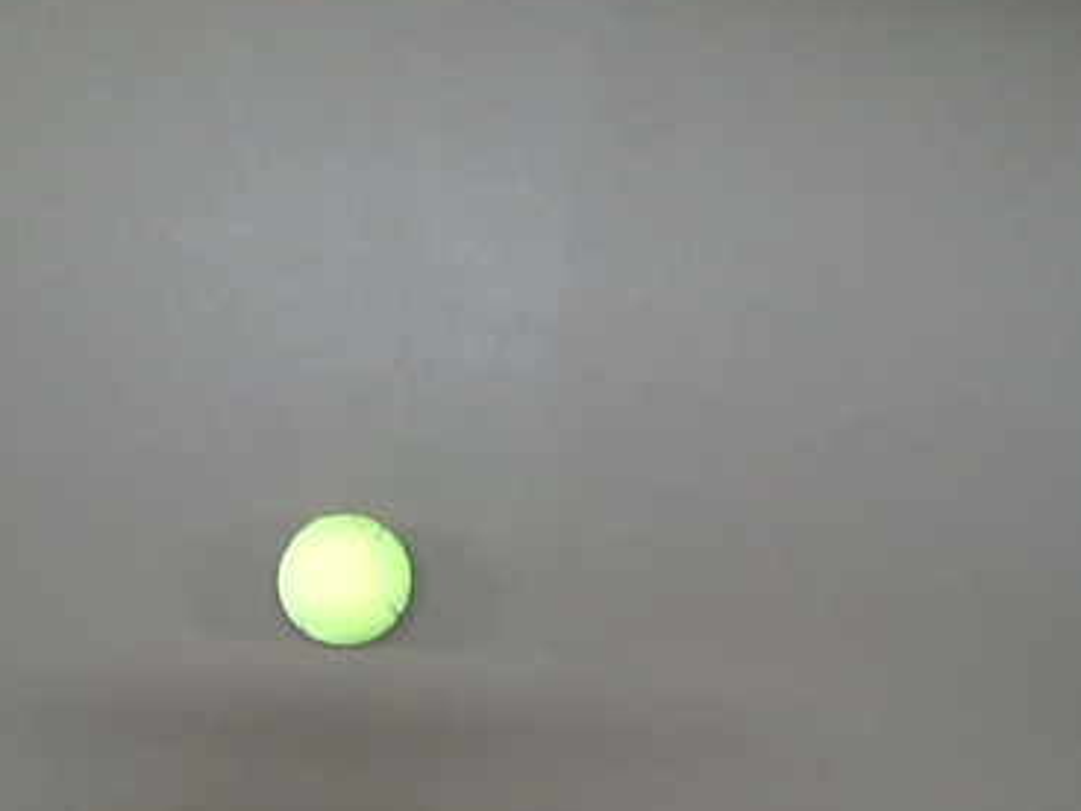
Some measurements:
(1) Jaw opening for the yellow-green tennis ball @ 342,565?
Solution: Roughly 6.4 centimeters.
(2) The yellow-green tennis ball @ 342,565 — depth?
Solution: Maybe 55.5 centimeters.
